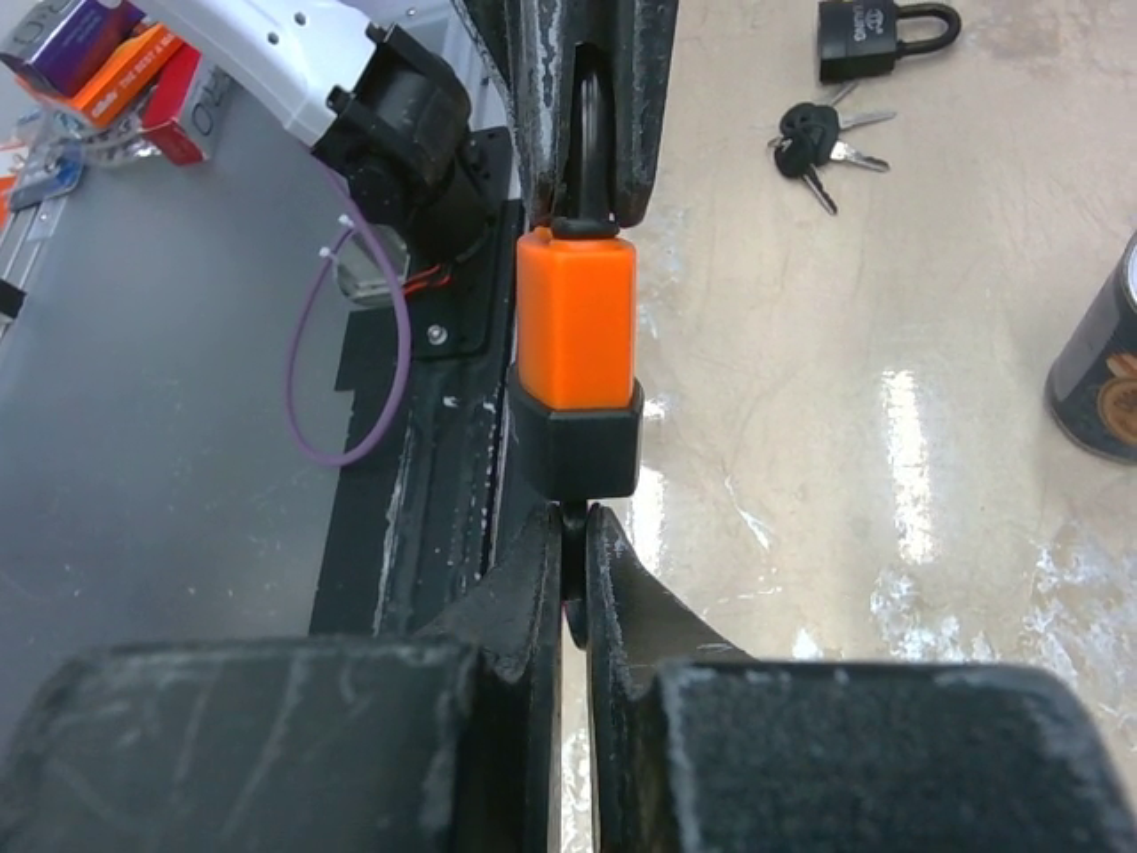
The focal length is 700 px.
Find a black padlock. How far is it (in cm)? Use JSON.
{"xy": [858, 34], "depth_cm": 44.8}
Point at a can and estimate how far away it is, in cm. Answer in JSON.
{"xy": [1091, 386], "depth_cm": 30.5}
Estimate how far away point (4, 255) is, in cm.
69.2
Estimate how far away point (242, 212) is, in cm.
60.2
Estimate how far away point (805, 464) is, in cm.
38.0
